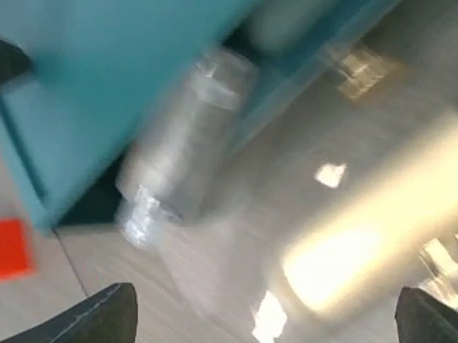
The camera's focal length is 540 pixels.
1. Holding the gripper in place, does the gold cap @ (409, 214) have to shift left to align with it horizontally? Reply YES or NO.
YES.
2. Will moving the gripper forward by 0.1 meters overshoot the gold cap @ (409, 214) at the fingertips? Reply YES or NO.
YES.
